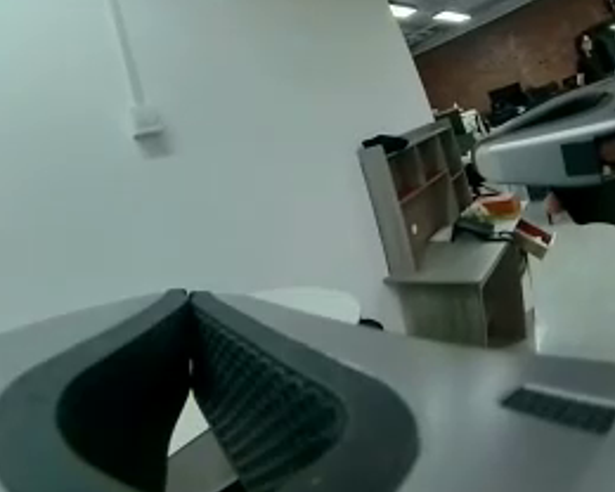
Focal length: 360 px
Operator: From where this photo was taken, how far away is the spot at <386, 117>?
Robot: 6.1 feet.
Operator: Give me the range from the camera to the spot at <86, 107>.
Robot: 2.6 feet.
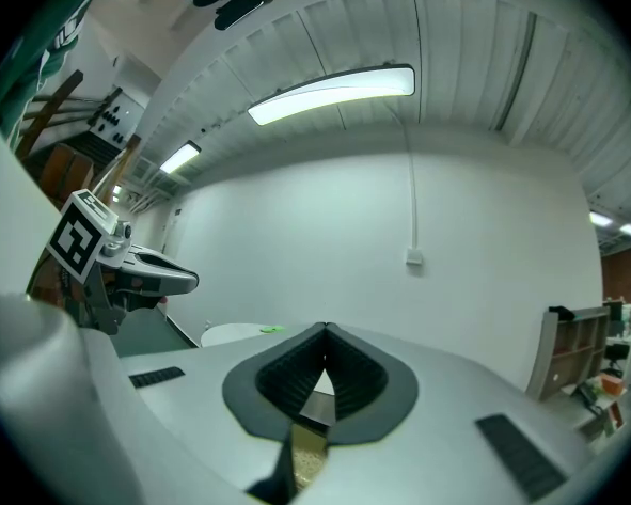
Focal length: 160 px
Operator: From where this photo was taken, how far away is the spot at <178, 235>?
Robot: 7.3 feet.
Operator: Give me the range from the camera to the spot at <263, 302>.
Robot: 4.0 feet.
